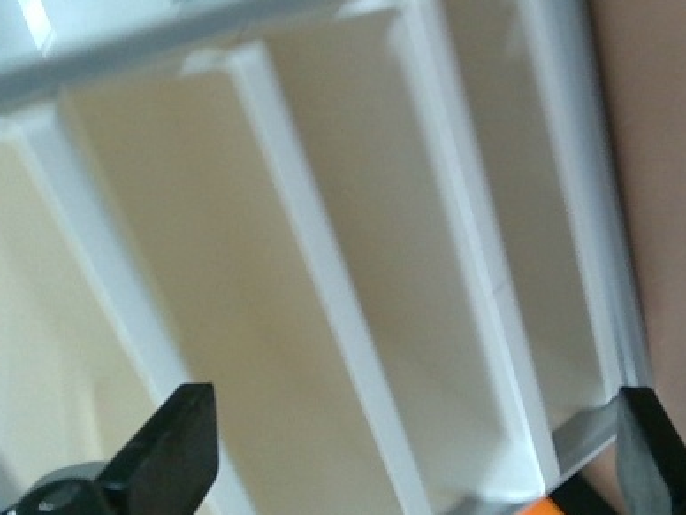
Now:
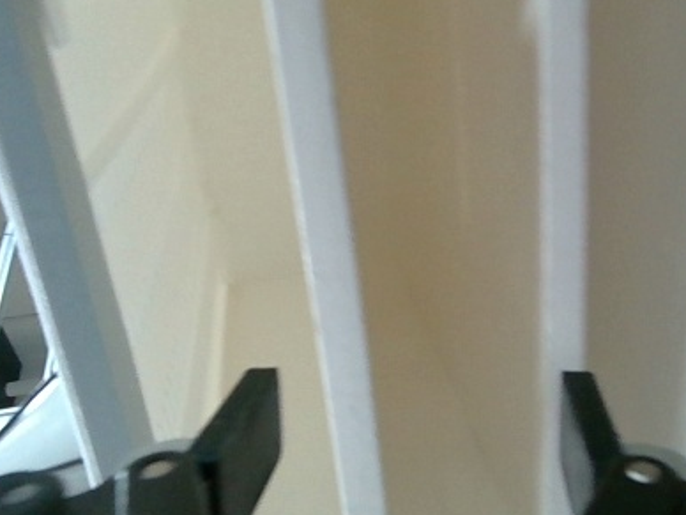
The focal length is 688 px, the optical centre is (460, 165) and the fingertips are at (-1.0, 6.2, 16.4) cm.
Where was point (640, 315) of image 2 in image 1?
[428, 288]
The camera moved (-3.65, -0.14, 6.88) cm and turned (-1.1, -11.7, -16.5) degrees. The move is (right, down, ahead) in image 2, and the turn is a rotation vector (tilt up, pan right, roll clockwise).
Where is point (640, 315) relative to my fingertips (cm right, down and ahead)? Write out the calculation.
Same point in image 1: (428, 288)
Lens distortion: small
With the camera's turn undone = (428, 288) rotated by (1.1, 11.7, 16.5) degrees = (535, 281)
Disparity in x = 535 − 640 = -105 px
Pixels from centre = 535 − 460 = 75 px
Depth = (focal length × move right − pixels from centre × move ahead) / disparity = (688 × (-3.65) − 75 × 6.88) / (-105) = (-2511.2 − 516) / (-105) = -3027.2 / (-105) = 28.8 cm
Right of the camera = (x − centre x) × depth / focal length = (640 − 460) × 28.8 / 688 = 7.5 cm
Down from the camera = (y − centre y) × depth / focal length = (315 − 165) × 28.8 / 688 = 6.3 cm
From the fingertips = (right, down, depth) − fingertips = (7.5, 6.3, 28.8) − (-1.0, 6.2, 16.4) = (8.5, 0.1, 12.4) cm
Would closing now pinch that exact spot? no
